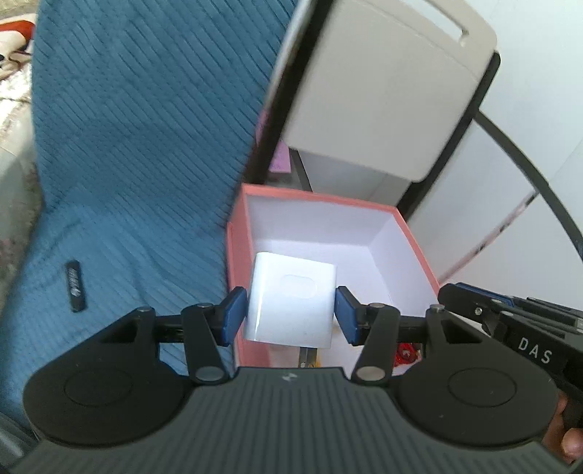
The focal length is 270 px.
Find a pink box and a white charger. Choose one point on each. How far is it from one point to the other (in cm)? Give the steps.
Pink box: at (379, 267), depth ≈ 53.1 cm
White charger: at (291, 298), depth ≈ 13.9 cm
Offset across the image ≈ 18.1 cm
Depth offset = 53.1 - 13.9 = 39.2 cm
Distance = √(offset across the image² + depth offset²) = √(18.1² + 39.2²) = 43.2 cm
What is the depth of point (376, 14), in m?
0.25
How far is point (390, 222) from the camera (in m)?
0.51
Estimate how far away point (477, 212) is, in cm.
43.1
